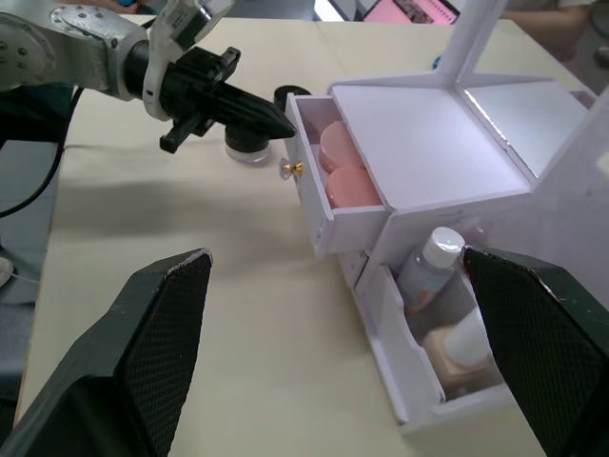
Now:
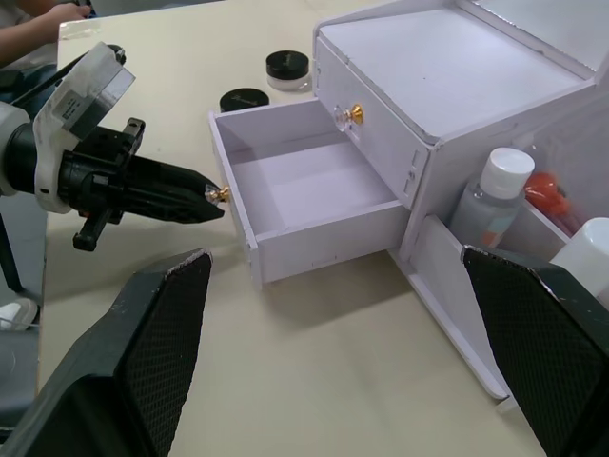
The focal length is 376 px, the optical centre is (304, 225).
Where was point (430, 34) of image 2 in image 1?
[422, 112]
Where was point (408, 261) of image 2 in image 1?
[362, 296]
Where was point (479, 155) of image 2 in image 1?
[427, 228]
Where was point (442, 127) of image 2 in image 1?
[403, 199]
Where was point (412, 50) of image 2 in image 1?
[401, 125]
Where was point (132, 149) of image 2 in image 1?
moved
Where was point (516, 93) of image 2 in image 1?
[470, 184]
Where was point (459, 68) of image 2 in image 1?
[434, 150]
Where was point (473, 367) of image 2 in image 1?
[389, 395]
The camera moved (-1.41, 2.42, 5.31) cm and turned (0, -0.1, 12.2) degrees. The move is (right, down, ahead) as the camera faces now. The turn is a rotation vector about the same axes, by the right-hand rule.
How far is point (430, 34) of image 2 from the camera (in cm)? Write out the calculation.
Same point in image 1: (422, 112)
Lens distortion: small
Corrected for the turn = (422, 112) rotated by (0, 0.1, -12.2) degrees = (396, 89)
Disparity in y = 89 − 34 = 55 px
Pixels from centre = 89 − 225 = -136 px
Depth = (focal length × move down − pixels from centre × move ahead) ÷ disparity = (376 × 2.42 − (-136) × 5.31) ÷ 55 = (909.92 − (-722.16)) ÷ 55 = 1632.08 ÷ 55 = 29.7 cm
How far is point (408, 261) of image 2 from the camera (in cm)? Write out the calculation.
Same point in image 1: (362, 296)
Lens distortion: small
Corrected for the turn = (362, 296) rotated by (0, 0.1, -12.2) degrees = (376, 282)
Disparity in x = 376 − 408 = -32 px
Pixels from centre = 376 − 304 = 72 px
Depth = (focal length × move right − pixels from centre × move ahead) ÷ disparity = (376 × (-1.41) − 72 × 5.31) ÷ (-32) = (-530.16 − 382.32) ÷ (-32) = -912.48 ÷ (-32) = 28.5 cm
